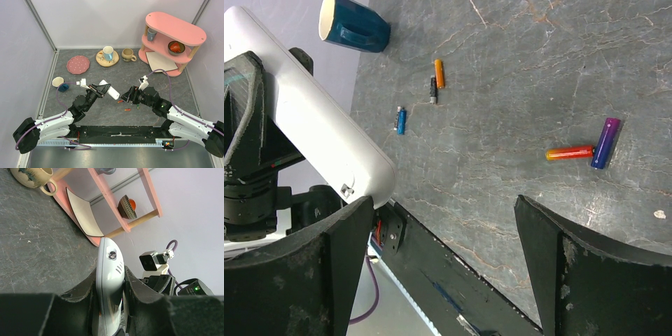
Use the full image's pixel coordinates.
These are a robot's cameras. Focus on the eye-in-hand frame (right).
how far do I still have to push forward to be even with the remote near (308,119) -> Around 34 millimeters to go.
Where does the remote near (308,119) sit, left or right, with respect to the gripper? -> Left, no doubt.
